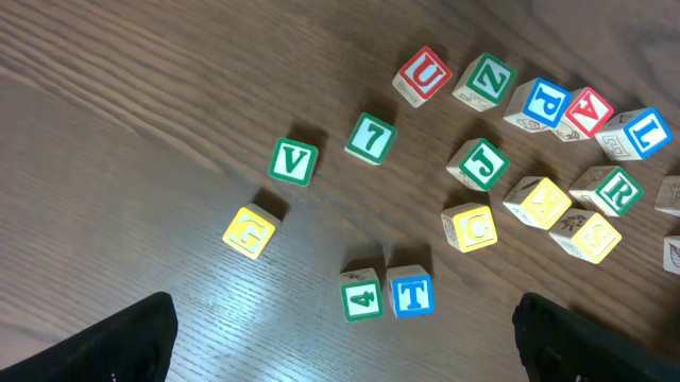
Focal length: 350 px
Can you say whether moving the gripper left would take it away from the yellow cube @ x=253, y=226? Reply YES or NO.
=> NO.
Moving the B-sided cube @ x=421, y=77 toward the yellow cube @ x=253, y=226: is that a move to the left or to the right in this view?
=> Left.
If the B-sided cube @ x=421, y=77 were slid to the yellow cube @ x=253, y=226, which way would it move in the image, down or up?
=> Down.
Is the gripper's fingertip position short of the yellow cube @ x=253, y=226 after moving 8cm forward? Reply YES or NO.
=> YES.
